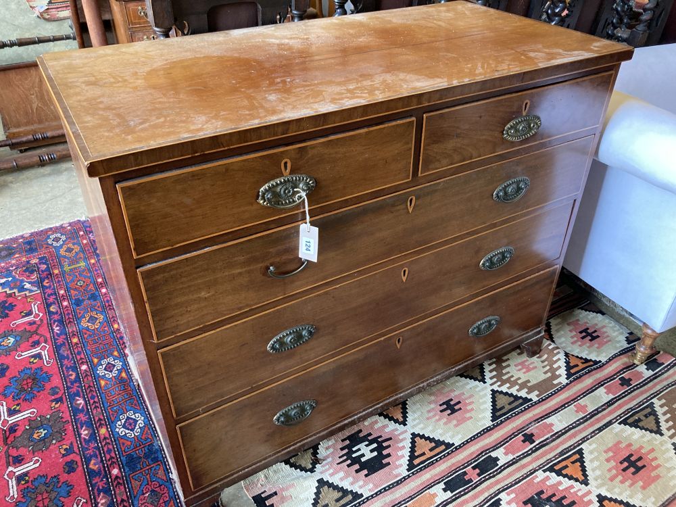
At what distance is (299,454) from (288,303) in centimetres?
57

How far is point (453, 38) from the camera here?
4.17ft

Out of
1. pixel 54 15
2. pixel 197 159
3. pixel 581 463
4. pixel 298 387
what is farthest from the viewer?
pixel 54 15

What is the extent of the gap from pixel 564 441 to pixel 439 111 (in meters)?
0.99

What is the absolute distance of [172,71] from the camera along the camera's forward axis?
1.06m

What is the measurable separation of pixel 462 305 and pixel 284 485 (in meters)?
0.64

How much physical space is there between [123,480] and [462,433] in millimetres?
893

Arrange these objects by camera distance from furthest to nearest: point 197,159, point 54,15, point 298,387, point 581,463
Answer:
1. point 54,15
2. point 581,463
3. point 298,387
4. point 197,159

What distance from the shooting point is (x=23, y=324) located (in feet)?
5.96

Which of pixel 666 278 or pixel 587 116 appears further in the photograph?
pixel 666 278

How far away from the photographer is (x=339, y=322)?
1.19 meters

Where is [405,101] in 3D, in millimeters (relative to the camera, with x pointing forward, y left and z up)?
(981, -122, 273)

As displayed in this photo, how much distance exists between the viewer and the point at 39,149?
2855mm

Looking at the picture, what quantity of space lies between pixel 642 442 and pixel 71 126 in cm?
157

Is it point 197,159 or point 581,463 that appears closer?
point 197,159

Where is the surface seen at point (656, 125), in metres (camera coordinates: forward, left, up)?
(1.37, -0.80, 0.32)

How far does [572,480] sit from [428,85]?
3.47 feet

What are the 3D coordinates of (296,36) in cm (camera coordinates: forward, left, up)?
(126, 10, 50)

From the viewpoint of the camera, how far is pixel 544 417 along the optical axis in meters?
1.55

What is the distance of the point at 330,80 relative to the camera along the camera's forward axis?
103 cm

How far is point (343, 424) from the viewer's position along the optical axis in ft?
4.54

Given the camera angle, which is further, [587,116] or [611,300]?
[611,300]

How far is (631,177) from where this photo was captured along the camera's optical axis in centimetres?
153
